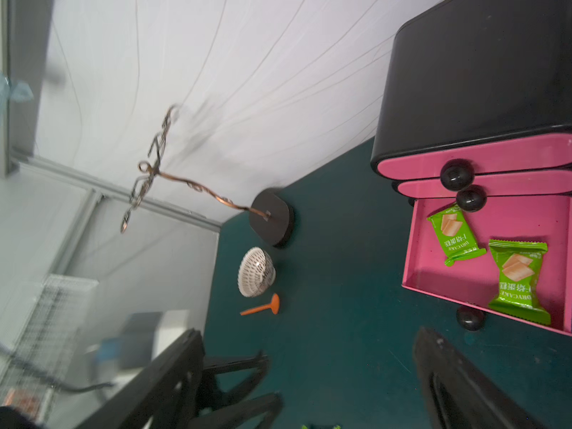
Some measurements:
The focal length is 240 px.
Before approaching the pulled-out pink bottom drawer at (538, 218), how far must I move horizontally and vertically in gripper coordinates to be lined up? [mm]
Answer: It's 293 mm to the right and 56 mm down.
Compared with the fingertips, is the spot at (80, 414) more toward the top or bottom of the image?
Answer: The spot at (80, 414) is nearer the bottom of the image than the fingertips.
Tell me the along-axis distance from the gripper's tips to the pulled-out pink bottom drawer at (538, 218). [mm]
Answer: 204 mm from the fingertips.
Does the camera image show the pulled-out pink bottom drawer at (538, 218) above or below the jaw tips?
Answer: The pulled-out pink bottom drawer at (538, 218) appears above the jaw tips in the camera image.
